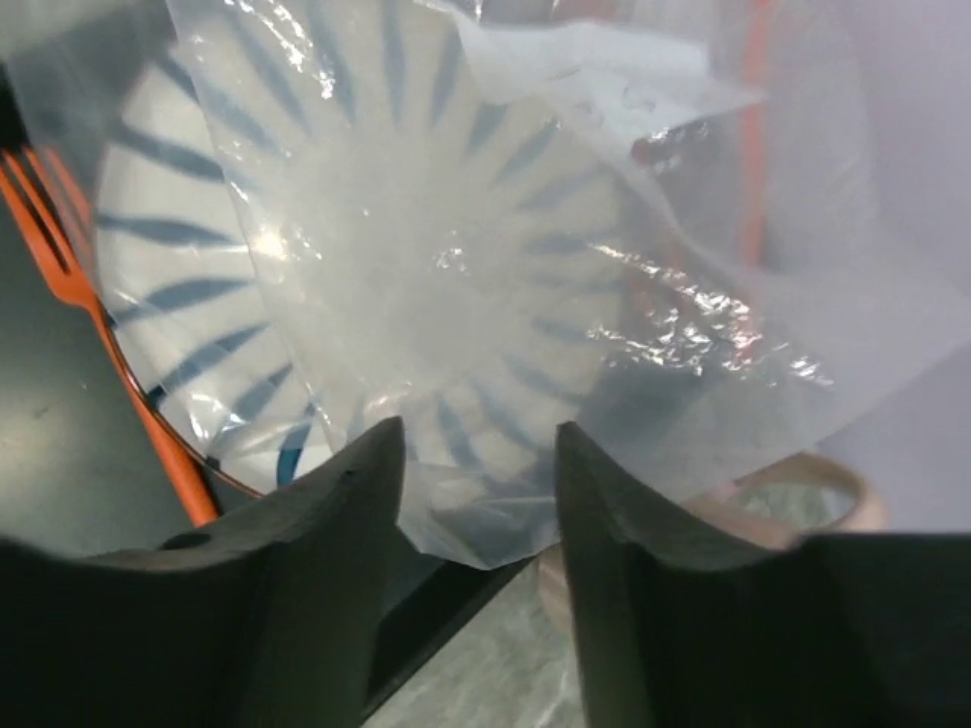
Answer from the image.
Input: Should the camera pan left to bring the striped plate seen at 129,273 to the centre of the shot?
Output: yes
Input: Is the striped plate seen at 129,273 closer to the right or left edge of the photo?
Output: left
